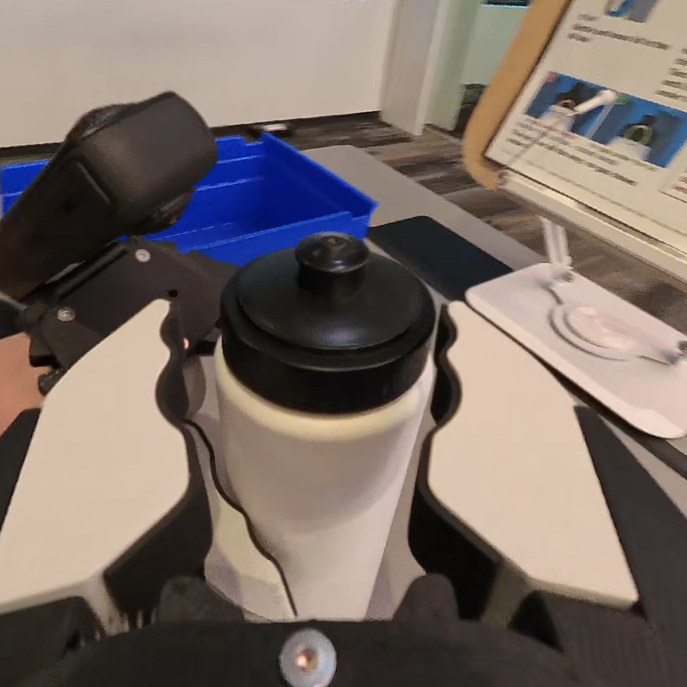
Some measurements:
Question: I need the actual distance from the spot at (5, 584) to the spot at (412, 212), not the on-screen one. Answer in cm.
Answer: 65.7 cm

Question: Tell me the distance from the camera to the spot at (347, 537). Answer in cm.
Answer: 17.3 cm

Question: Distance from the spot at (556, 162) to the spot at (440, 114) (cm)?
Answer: 356.5 cm

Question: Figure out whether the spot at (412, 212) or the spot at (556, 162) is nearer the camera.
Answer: The spot at (556, 162)

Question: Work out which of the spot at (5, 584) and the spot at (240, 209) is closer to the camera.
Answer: The spot at (5, 584)

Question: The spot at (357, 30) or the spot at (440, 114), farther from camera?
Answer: The spot at (440, 114)

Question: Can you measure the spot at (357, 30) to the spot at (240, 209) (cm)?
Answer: 314.3 cm

